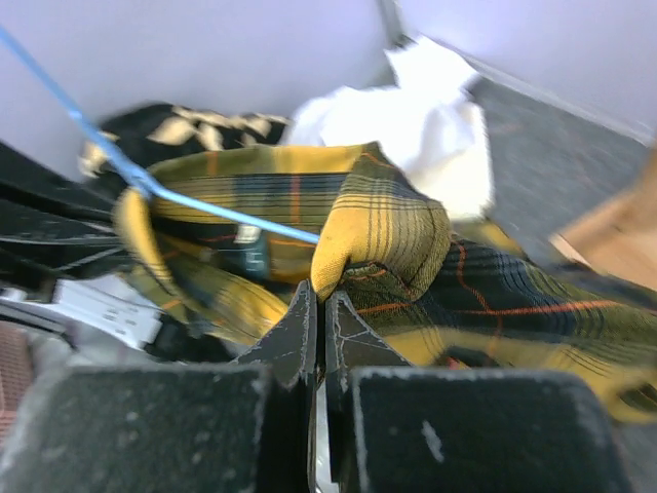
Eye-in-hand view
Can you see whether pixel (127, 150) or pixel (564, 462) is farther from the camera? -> Farther: pixel (127, 150)
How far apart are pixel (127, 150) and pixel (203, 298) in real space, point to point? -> Best guess: 0.511 m.
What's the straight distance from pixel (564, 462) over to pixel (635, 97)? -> They're about 0.732 m apart.
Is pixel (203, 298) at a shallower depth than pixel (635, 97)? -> Yes
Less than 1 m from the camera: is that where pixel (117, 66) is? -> Yes
